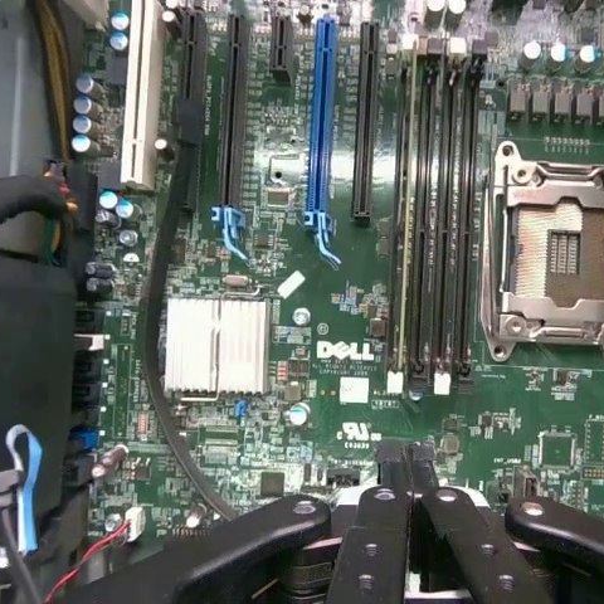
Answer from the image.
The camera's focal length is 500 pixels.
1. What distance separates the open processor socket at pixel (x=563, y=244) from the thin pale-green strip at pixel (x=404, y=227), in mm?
~75 mm
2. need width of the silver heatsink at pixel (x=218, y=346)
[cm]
~4.6 cm
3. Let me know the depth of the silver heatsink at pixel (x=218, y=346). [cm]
~22.4 cm
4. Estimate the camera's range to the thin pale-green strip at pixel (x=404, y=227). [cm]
~23.0 cm
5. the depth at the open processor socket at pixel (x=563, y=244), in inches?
~9.1 in
